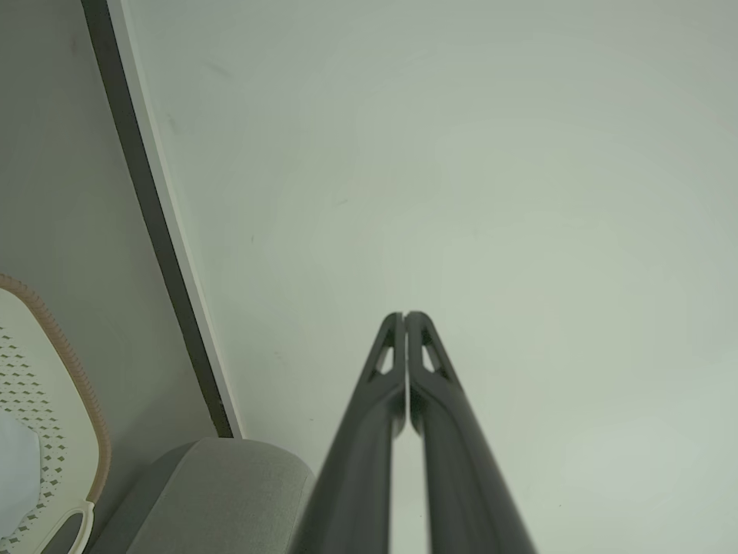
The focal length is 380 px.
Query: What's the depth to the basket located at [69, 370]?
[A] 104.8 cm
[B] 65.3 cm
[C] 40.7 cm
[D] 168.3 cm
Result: C
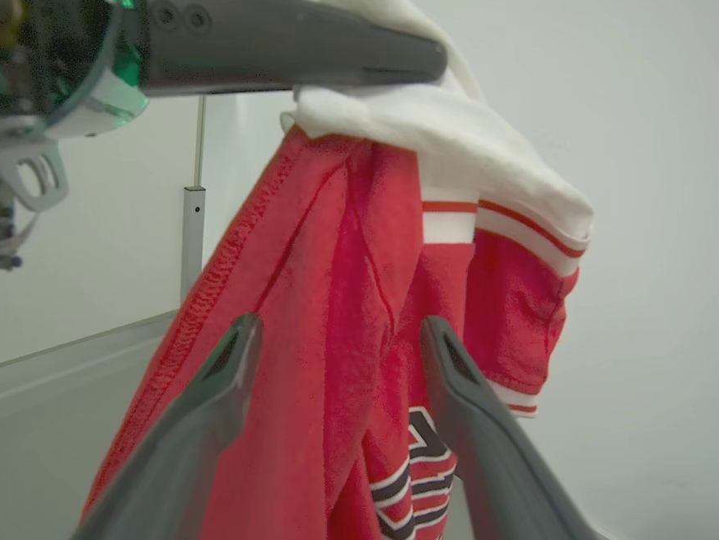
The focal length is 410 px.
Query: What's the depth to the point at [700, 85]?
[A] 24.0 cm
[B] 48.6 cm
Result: B
